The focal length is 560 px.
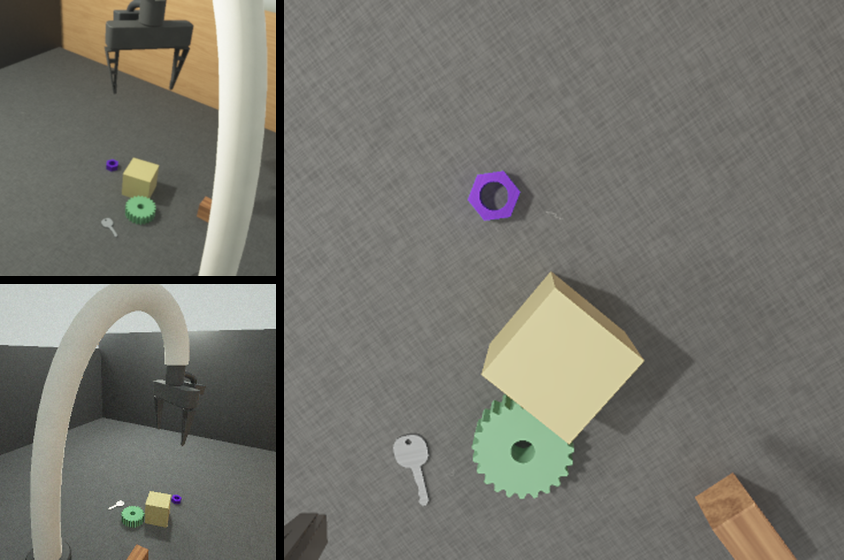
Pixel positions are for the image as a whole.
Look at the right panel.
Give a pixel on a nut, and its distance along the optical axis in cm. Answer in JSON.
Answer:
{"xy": [477, 193], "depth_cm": 30.9}

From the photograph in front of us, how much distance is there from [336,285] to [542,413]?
0.485 ft

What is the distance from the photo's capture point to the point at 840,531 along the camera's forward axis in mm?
368

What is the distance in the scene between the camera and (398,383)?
0.337 metres

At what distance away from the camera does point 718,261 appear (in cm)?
33.7

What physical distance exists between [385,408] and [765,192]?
26.1 cm

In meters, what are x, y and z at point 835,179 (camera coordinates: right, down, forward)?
(0.154, -0.058, 0.333)

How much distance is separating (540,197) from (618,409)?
0.455ft

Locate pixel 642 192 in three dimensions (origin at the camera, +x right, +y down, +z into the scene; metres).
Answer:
(0.045, -0.051, 0.328)

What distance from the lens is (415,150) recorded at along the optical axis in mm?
316

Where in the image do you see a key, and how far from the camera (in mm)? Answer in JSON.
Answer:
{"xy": [413, 459], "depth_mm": 342}

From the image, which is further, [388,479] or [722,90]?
[388,479]

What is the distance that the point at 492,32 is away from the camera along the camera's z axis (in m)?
0.309

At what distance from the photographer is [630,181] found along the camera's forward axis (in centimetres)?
32.6

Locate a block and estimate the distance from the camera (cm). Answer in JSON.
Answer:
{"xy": [746, 531], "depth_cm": 32.5}

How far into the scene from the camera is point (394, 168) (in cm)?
31.7

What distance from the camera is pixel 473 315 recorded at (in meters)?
0.333

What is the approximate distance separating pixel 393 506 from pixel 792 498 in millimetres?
252

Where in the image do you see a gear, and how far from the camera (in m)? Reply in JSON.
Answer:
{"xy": [517, 461], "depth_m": 0.330}

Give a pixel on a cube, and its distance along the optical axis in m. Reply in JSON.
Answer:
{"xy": [561, 358], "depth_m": 0.280}
